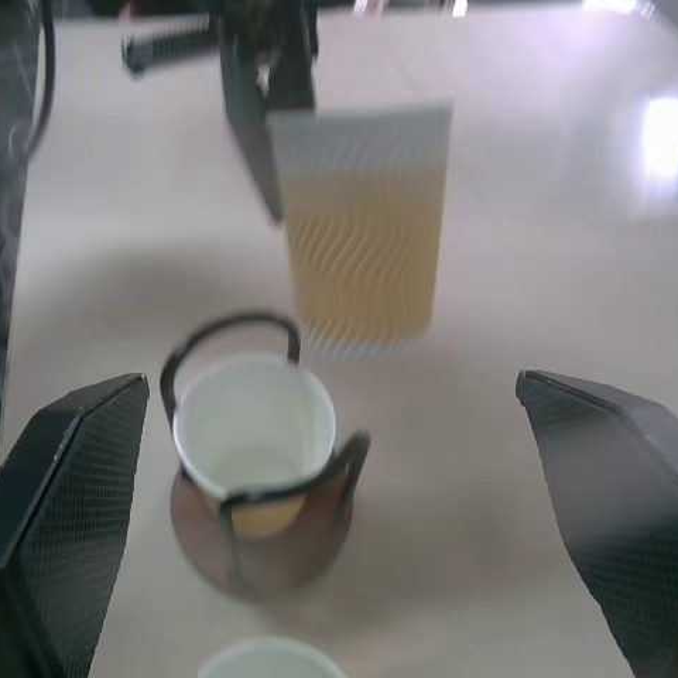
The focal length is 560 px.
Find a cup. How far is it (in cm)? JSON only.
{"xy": [362, 177], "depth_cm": 18.9}
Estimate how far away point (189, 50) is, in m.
0.212
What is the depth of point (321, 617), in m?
0.285
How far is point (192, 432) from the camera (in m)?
0.273
